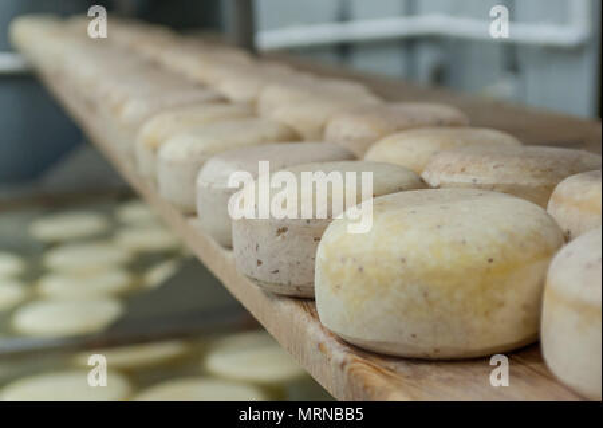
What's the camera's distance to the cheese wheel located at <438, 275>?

40.6 inches

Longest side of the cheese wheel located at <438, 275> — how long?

7.9 inches

